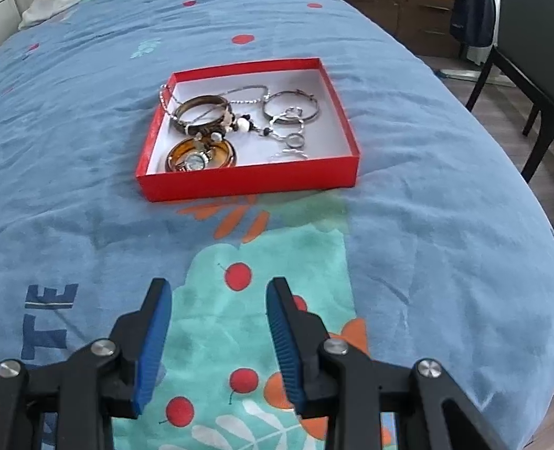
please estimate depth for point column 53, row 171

About 32.3 cm

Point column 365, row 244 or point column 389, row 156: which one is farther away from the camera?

Point column 389, row 156

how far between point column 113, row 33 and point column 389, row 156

About 72.0 cm

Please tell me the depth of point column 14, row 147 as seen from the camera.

About 36.3 cm

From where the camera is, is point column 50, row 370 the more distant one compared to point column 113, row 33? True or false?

False

